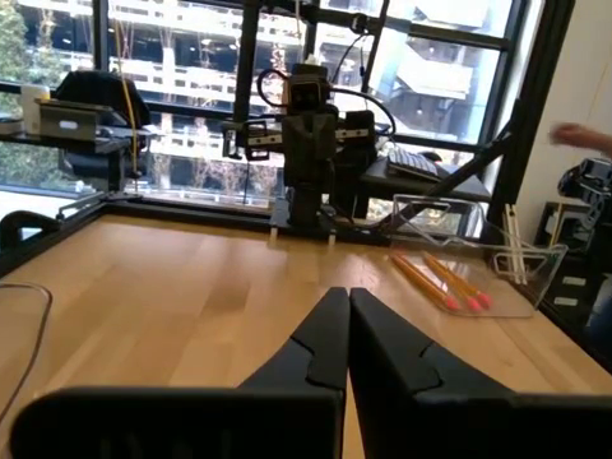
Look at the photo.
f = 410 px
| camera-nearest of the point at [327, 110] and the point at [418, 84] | the point at [327, 110] |
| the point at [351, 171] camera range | 115.8 centimetres |
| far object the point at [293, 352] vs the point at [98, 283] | the point at [98, 283] |
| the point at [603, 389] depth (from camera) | 42.0 centimetres |
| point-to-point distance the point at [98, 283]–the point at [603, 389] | 57.1 centimetres |
